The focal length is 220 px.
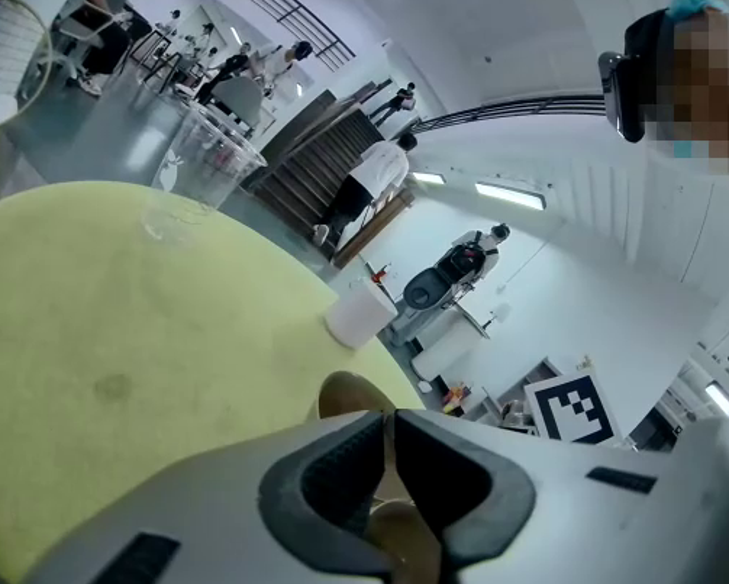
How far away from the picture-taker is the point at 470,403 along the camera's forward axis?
5.399 ft

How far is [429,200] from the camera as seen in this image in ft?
13.828

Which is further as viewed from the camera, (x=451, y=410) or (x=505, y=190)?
(x=505, y=190)

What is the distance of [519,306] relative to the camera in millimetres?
1944

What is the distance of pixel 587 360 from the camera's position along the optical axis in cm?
123.1

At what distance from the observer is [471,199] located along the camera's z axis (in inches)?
132.38

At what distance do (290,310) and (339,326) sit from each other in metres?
0.078

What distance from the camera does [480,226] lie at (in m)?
2.923

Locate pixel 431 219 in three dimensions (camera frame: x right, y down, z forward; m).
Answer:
(1.202, -1.344, 3.822)

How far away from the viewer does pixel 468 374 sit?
191.6cm

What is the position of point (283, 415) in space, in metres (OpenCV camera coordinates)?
(-0.068, 0.099, 0.160)

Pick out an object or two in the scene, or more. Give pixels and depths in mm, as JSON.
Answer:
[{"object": "white mug", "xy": [357, 319], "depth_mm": 321}]

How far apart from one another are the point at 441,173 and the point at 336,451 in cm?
458.4

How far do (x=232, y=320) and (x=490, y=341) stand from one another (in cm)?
229.3

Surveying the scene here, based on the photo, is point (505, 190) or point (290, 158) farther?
point (290, 158)

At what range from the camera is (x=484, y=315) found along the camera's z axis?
78.73 inches

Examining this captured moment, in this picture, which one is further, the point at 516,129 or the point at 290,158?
the point at 290,158

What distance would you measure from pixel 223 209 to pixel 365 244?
153.9 cm
